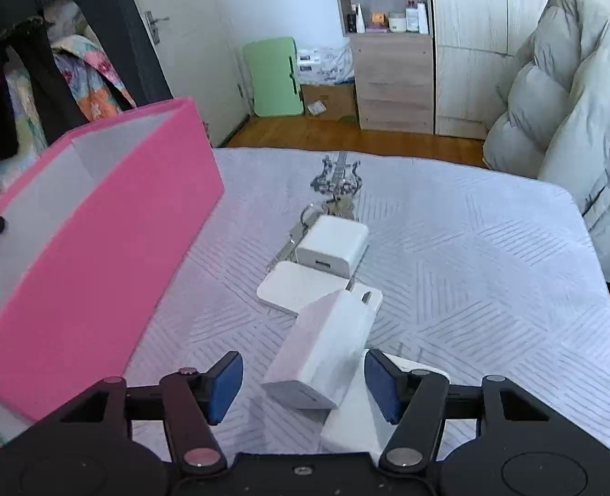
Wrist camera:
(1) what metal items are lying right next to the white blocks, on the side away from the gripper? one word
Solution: keys
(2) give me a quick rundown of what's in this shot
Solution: A black gripper with blue pads is over a bed or table with a pale patterned cover, holding white charger-like blocks, keys and a pink box, with a door and wooden furniture behind.
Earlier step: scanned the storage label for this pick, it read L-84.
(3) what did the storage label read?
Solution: L-84
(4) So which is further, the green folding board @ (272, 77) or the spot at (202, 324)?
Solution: green folding board @ (272, 77)
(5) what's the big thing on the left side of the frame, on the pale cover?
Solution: a pink box
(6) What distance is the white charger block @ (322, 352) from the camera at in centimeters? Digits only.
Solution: 16.0
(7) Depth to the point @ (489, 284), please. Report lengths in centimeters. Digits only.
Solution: 22.5
